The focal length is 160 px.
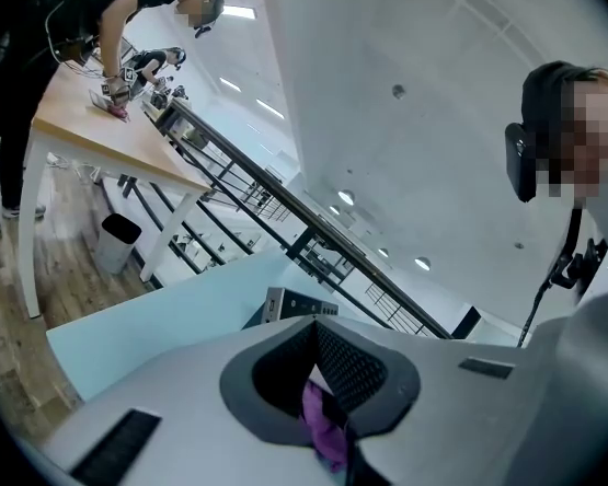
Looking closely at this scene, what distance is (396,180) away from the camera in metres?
3.233

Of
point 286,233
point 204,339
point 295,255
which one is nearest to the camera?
point 204,339

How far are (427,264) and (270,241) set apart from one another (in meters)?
5.924

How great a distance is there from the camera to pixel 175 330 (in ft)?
0.512

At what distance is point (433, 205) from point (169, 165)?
162.85 inches

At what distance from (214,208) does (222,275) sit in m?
2.770

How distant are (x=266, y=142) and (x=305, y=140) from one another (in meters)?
2.461

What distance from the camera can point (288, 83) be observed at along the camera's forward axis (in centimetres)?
159.8

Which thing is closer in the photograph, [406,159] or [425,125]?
[425,125]

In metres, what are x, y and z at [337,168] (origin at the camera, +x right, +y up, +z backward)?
(0.969, 2.180, -4.437)

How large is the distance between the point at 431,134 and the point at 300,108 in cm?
214.7

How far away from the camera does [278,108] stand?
3.763 m

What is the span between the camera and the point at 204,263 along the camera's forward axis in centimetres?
352.4

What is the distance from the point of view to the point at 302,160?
13.379 ft

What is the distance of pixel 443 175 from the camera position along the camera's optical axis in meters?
2.275

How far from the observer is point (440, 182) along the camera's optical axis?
2.410 meters

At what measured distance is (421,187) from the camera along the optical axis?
2853 mm

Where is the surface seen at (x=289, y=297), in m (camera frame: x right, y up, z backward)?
(-0.019, -0.069, -0.208)

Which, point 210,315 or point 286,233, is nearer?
point 210,315

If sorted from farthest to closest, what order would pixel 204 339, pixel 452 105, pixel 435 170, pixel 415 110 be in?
pixel 435 170, pixel 415 110, pixel 452 105, pixel 204 339

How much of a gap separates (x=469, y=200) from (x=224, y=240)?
5.345m

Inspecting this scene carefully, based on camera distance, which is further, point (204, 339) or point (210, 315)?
point (210, 315)

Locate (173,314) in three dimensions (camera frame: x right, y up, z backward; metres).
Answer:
(-0.160, -0.090, -0.170)
